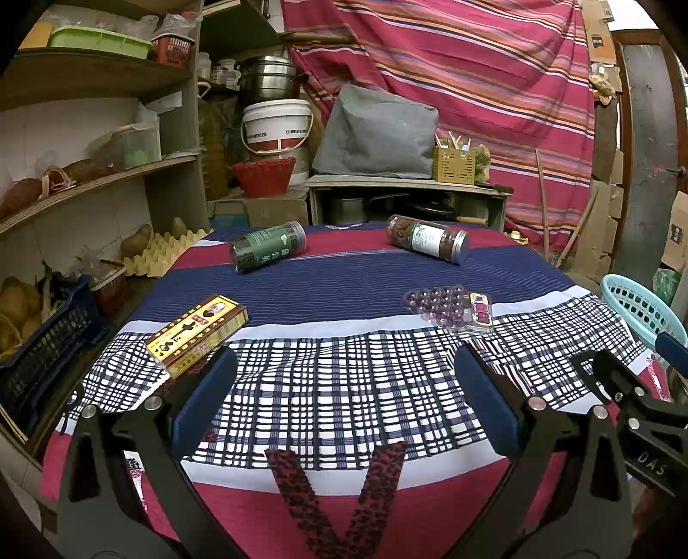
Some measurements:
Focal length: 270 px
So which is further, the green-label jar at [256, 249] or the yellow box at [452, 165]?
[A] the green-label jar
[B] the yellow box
B

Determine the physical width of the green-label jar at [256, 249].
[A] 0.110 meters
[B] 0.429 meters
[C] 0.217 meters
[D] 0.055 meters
D

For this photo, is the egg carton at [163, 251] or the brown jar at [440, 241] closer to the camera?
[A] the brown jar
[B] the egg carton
A

